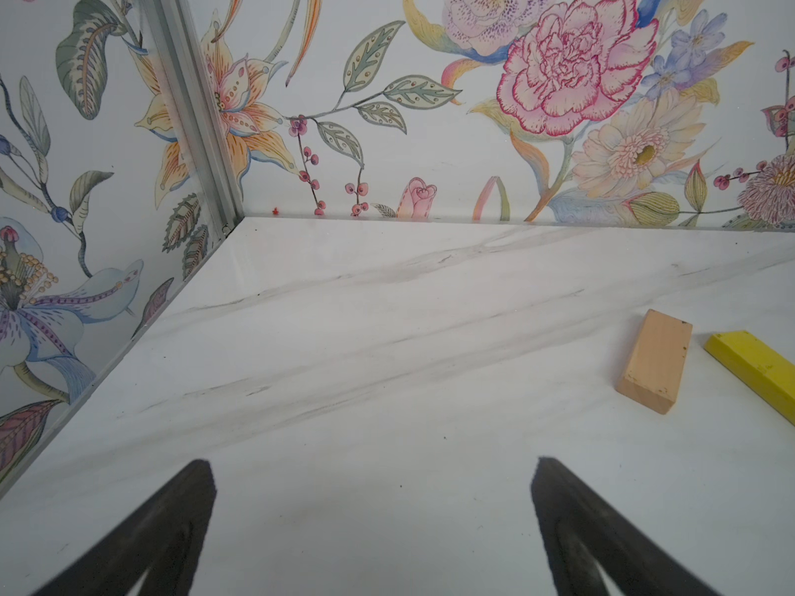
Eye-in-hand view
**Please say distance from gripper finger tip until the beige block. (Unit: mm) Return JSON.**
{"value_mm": 240}

